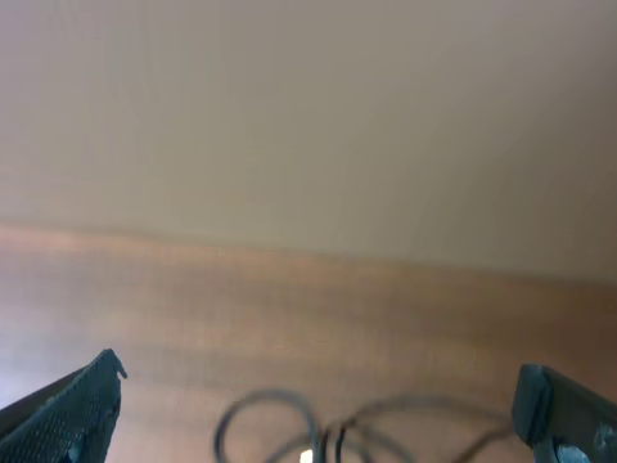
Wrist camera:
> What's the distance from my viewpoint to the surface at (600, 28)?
Around 413 millimetres
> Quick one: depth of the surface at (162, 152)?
Around 556 millimetres
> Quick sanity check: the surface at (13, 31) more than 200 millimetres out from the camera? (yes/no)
Yes
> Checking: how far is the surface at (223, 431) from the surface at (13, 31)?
Around 494 millimetres
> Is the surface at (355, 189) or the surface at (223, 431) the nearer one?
The surface at (223, 431)
